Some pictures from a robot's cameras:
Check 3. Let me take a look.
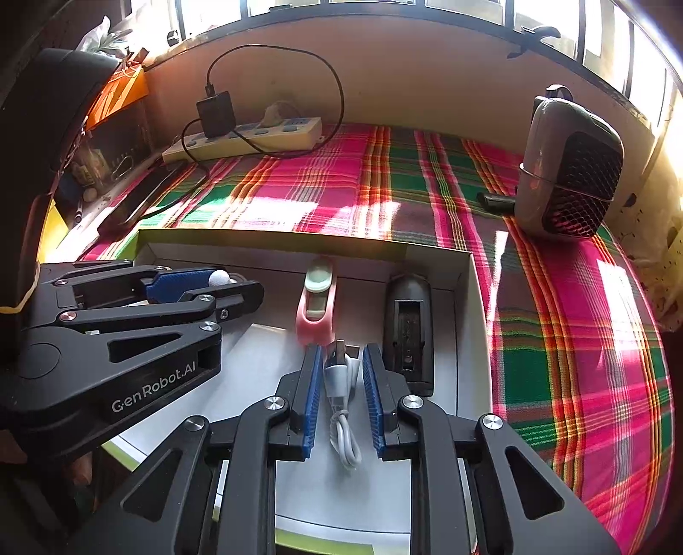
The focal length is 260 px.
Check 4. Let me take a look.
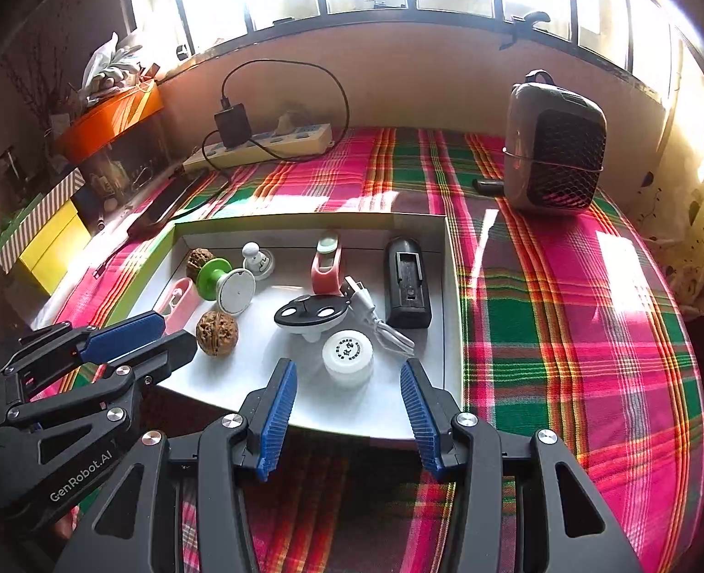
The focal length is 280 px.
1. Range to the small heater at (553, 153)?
18.2 centimetres
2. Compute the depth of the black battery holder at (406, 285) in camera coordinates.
16.7 centimetres
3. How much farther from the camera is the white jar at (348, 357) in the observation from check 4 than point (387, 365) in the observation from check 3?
2.7 centimetres
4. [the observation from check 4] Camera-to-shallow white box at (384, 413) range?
13.9 centimetres
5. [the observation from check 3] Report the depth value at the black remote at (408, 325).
12.3 centimetres
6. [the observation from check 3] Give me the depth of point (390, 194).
22.7 centimetres
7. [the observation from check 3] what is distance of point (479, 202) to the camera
22.9 centimetres
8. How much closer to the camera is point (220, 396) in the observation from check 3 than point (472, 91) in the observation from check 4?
22.6 centimetres
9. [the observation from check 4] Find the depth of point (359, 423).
13.7 centimetres
